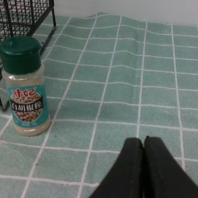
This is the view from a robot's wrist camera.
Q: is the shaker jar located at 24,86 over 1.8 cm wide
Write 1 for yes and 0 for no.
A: 1
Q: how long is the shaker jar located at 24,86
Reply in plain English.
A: The object referred to as the shaker jar located at 24,86 is roughly 10.7 cm long.
